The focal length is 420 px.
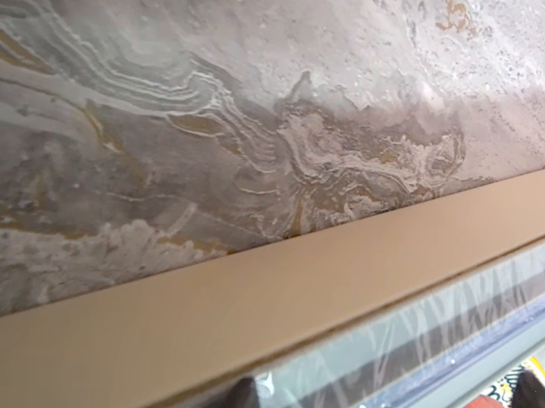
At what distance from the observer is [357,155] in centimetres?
17.4

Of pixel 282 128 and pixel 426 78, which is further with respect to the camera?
pixel 426 78

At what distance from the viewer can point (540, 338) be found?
0.517 ft

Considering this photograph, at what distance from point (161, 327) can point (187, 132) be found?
0.055 meters

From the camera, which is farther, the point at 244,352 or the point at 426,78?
the point at 426,78

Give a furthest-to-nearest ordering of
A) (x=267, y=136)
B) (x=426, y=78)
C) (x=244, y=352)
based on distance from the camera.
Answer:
1. (x=426, y=78)
2. (x=267, y=136)
3. (x=244, y=352)

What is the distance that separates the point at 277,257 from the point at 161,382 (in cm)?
5.9

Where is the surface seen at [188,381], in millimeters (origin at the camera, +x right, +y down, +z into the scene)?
(-16, 35, 104)

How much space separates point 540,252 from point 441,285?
0.053m

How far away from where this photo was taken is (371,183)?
0.180 meters

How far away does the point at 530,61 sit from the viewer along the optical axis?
206 mm

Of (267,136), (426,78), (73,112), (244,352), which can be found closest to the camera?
(244,352)

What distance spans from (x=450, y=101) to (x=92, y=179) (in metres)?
0.148

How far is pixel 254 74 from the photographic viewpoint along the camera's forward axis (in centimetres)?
14.9

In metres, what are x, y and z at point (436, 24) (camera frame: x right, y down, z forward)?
(0.073, -0.076, 0.174)

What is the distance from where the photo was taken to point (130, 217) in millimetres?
146

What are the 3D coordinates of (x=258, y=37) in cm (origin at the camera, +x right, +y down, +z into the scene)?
(-0.4, -5.3, 14.6)

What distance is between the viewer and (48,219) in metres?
0.138

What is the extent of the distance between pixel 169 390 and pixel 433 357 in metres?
0.074

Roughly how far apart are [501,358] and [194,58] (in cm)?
14.5

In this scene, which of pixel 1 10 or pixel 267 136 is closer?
pixel 1 10

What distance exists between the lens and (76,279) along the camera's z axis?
5.71 inches

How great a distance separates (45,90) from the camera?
129 mm
